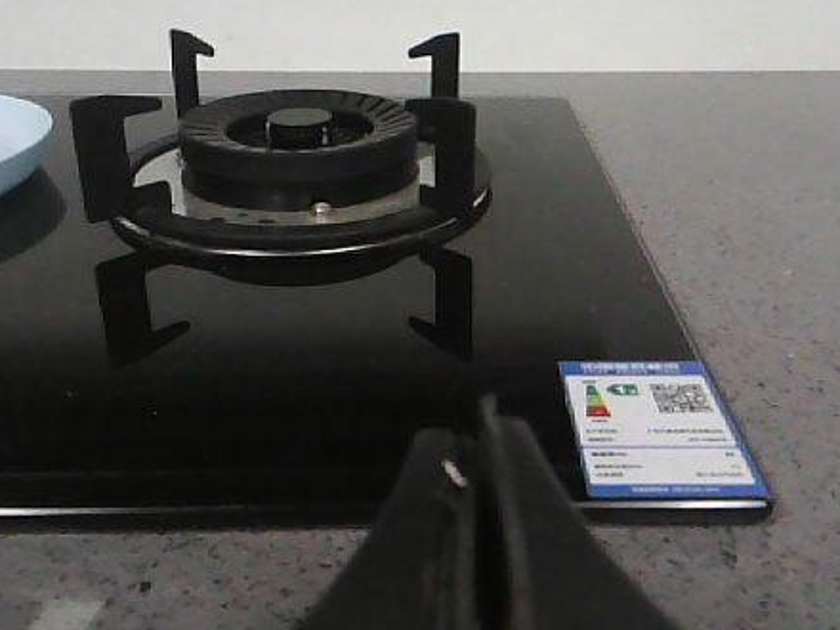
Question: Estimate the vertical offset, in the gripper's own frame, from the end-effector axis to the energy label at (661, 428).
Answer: down 0.070 m

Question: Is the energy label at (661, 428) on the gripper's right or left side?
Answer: right

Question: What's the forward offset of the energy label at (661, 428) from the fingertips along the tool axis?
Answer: 0.130 m

